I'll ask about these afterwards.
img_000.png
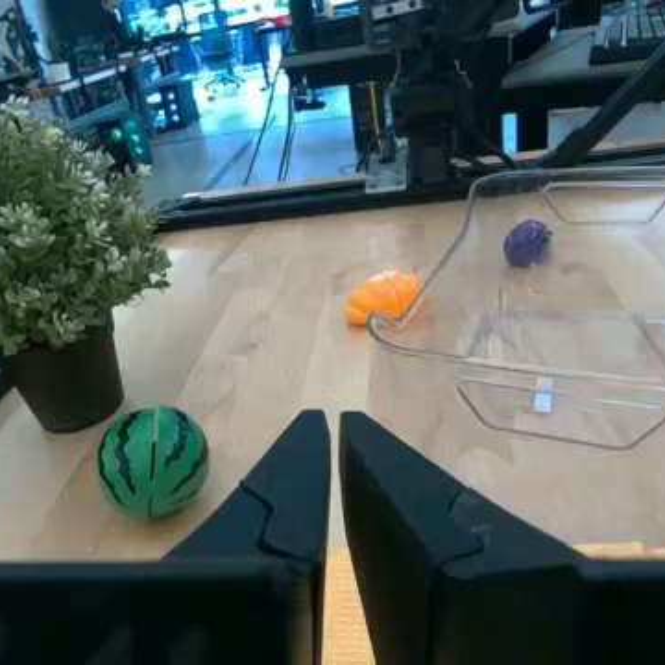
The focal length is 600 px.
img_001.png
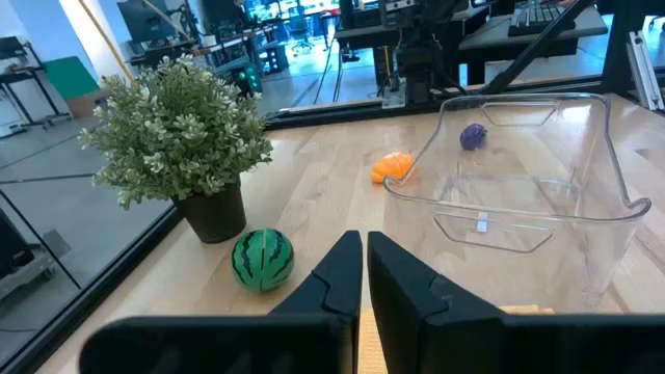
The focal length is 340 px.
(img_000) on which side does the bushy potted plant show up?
Left
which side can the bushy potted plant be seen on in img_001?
Left
